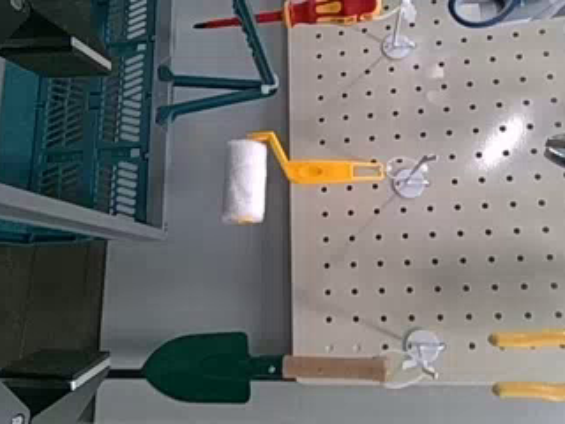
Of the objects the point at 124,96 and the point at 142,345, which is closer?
the point at 124,96

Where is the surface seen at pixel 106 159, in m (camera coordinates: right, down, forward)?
(-0.176, -0.053, 0.390)

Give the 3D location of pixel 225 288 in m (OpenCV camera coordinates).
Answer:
(-0.070, 0.095, 0.473)

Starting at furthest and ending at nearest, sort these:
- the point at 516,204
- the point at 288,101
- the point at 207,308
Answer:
the point at 288,101, the point at 207,308, the point at 516,204

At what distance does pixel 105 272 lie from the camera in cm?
51.3

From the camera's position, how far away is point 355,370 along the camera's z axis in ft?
0.99

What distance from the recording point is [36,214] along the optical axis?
230 millimetres

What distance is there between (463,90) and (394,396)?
354 mm

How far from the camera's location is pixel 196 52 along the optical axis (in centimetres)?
55.3

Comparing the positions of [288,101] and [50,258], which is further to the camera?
[288,101]

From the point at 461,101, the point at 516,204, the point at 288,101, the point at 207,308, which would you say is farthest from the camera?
the point at 288,101

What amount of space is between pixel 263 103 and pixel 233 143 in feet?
0.53

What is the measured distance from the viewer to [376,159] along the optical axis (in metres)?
0.43

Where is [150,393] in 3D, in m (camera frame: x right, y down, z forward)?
(-0.160, 0.221, 0.467)

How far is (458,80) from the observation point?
435 mm

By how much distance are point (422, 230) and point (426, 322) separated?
0.317 ft

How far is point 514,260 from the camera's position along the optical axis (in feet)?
1.26

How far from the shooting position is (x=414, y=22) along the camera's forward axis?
0.46 m

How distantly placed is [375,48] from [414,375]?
370mm

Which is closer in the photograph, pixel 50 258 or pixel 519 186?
pixel 519 186

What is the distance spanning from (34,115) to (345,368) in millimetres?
413

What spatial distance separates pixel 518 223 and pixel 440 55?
21.4 centimetres

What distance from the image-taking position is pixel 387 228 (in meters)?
0.41
